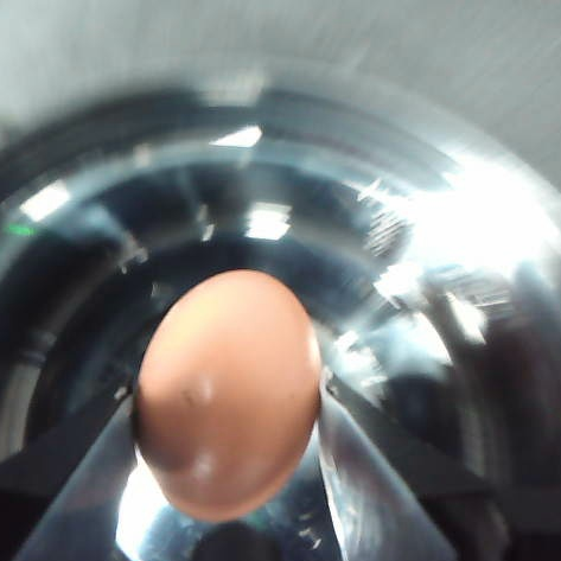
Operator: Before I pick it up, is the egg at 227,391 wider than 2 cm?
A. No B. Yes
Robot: B
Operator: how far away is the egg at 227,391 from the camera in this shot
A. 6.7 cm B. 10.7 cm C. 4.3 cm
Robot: B
